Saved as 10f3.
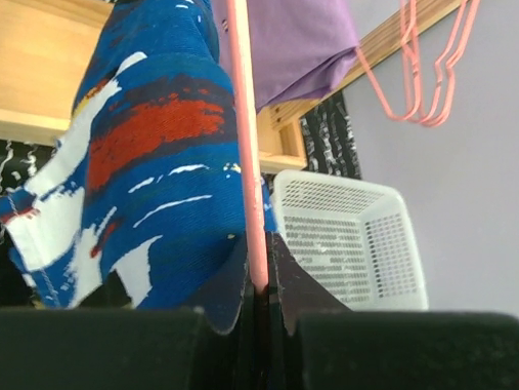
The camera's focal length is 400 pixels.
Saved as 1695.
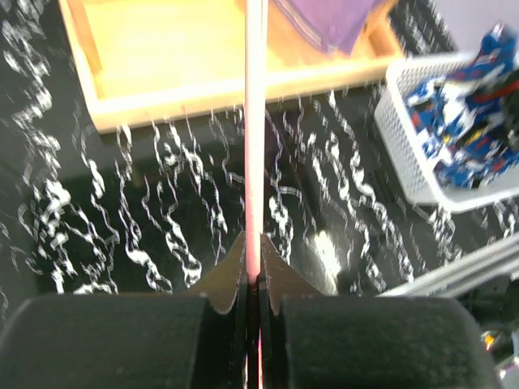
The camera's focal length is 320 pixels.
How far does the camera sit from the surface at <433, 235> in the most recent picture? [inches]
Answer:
It's 22.5 in away.
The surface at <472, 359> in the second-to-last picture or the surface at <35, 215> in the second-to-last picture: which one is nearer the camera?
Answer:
I'd say the surface at <472, 359> in the second-to-last picture.
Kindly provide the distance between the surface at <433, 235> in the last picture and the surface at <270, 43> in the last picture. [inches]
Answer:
Roughly 18.3 in.
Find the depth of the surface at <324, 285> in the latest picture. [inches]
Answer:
Roughly 19.4 in.
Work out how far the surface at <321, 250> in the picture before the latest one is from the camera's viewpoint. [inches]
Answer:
About 31.1 in from the camera.
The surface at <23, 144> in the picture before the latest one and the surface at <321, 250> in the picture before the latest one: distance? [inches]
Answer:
Roughly 21.0 in in a straight line.
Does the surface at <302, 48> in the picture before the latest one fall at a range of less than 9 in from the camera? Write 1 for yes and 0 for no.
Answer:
0
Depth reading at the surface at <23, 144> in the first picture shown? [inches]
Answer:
I'd say 21.2 in.
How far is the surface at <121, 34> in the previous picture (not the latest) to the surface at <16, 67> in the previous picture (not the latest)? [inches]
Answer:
Close to 18.1 in.
